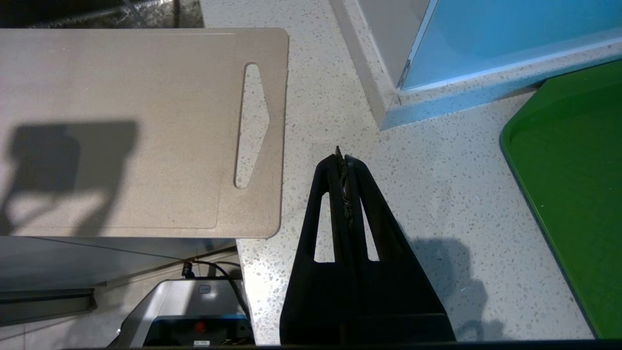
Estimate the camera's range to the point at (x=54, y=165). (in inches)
13.0 in or so.
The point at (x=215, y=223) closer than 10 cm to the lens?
no
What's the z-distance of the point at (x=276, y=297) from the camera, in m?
Approximately 0.280 m.
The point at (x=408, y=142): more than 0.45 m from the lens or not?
no
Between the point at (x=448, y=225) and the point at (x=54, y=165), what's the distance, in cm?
I get 41.1 cm.
